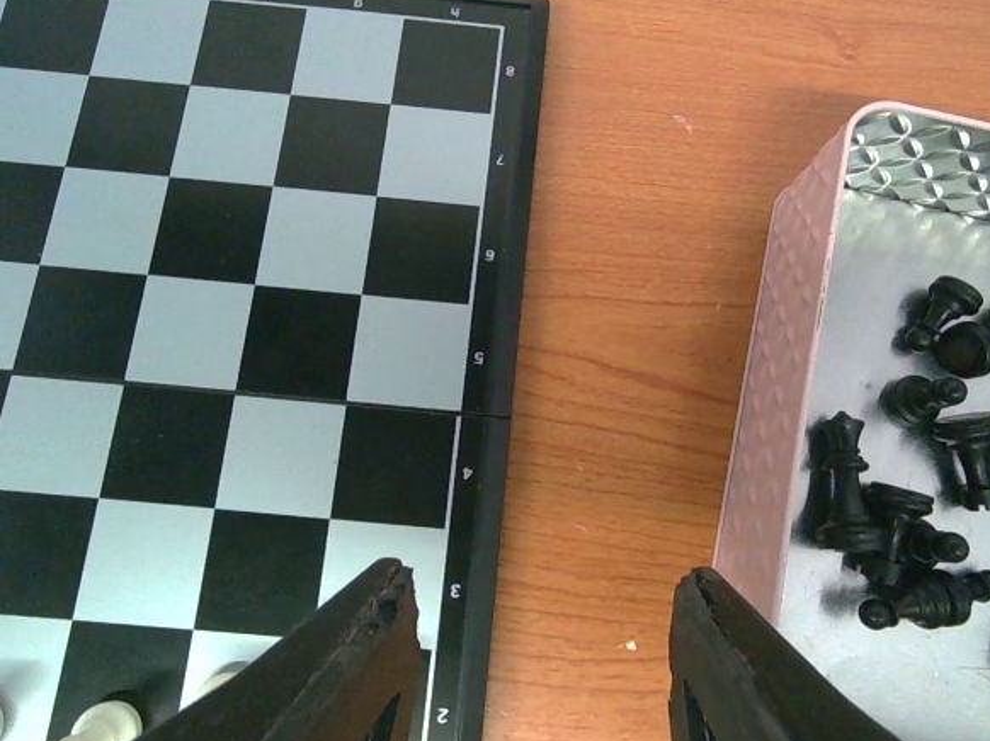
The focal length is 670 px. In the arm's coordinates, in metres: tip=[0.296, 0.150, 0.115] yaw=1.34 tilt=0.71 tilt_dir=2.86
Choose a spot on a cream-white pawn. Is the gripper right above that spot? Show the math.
Cream-white pawn: at (111, 724)
Where the gripper would land: (539, 554)
Offset right in the image: about -0.106 m
Offset up in the image: about -0.039 m
Image right, in the arm's axes = (cos(yaw), sin(yaw)) = (cos(1.34), sin(1.34)) = (0.229, 0.973)
Image up, in the arm's axes = (-sin(yaw), cos(yaw)) = (-0.973, 0.229)
Move = offset right * image right + offset up * image up = -0.106 * (0.229, 0.973) + (-0.039) * (-0.973, 0.229) = (0.014, -0.112) m
Goal = tip + move = (0.296, 0.150) + (0.014, -0.112) = (0.310, 0.038) m
Distance to move = sqrt(0.014^2 + (-0.112)^2) = 0.113 m
Lined up (within 0.02 m)? 0.113 >= 0.02, so no
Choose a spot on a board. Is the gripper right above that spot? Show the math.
Board: at (266, 172)
Where the gripper would land: (539, 554)
Offset right in the image: about -0.083 m
Offset up in the image: about 0.113 m
Image right, in the arm's axes = (cos(yaw), sin(yaw)) = (cos(1.34), sin(1.34)) = (0.229, 0.973)
Image up, in the arm's axes = (-sin(yaw), cos(yaw)) = (-0.973, 0.229)
Move = offset right * image right + offset up * image up = -0.083 * (0.229, 0.973) + 0.113 * (-0.973, 0.229) = (-0.129, -0.055) m
Goal = tip + move = (0.296, 0.150) + (-0.129, -0.055) = (0.167, 0.095) m
Distance to move = sqrt((-0.129)^2 + (-0.055)^2) = 0.140 m
Lined up (within 0.02 m)? 0.140 >= 0.02, so no
